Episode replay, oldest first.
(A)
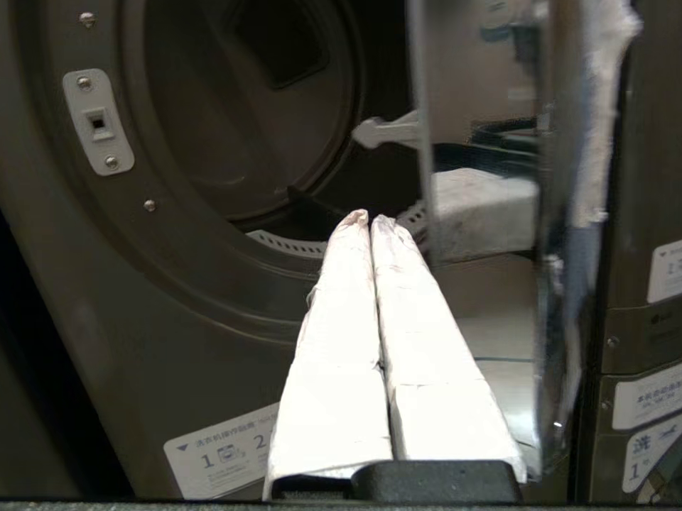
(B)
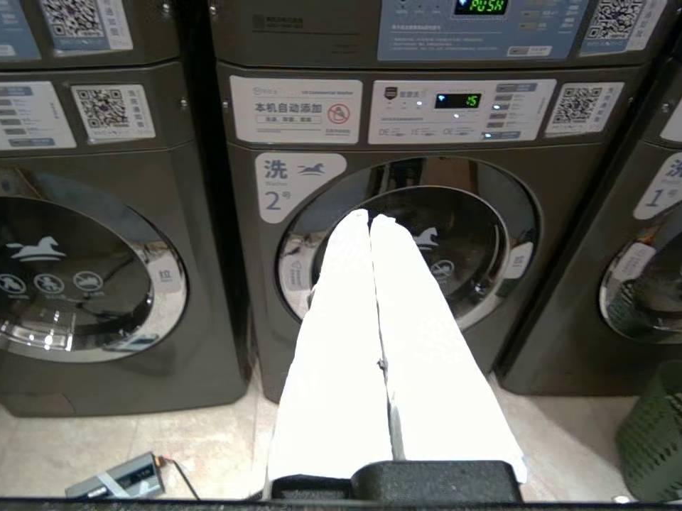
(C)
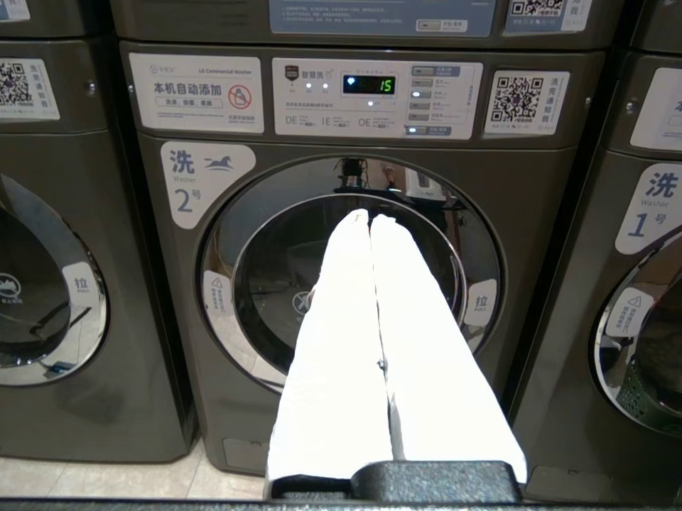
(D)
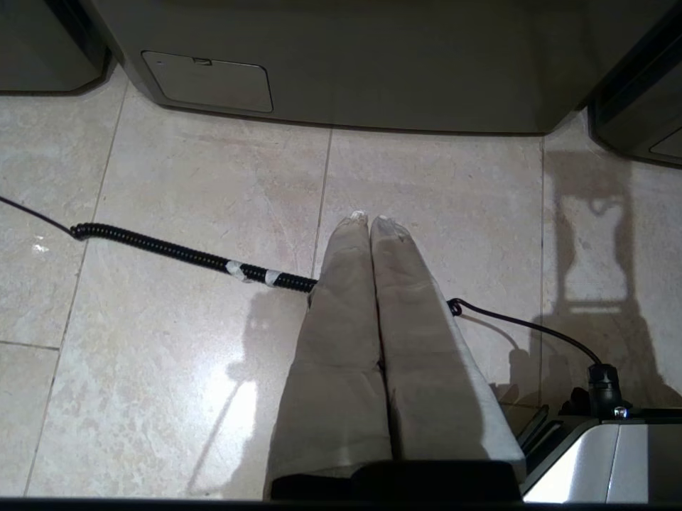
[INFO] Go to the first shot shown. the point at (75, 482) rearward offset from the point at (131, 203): 0.077 m
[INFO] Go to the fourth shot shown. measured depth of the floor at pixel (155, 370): 0.626 m
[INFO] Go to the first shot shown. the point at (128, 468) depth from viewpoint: 0.453 m
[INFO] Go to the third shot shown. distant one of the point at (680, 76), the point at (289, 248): the point at (289, 248)
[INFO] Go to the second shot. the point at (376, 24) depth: 0.615 m
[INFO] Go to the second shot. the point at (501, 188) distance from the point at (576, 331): 0.529 m
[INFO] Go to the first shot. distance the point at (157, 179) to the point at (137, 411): 0.221 m
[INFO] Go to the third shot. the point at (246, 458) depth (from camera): 1.089 m
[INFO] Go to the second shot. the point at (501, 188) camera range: 0.852 m
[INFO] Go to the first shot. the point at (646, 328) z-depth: 0.758 m
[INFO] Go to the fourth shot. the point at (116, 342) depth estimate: 0.632 m
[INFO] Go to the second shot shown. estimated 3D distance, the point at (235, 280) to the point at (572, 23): 0.777 m
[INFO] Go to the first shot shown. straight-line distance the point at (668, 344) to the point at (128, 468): 0.843 m
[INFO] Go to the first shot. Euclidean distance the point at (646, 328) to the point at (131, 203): 0.779 m
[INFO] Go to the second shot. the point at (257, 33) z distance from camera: 0.614 m
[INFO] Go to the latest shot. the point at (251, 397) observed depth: 0.623 m
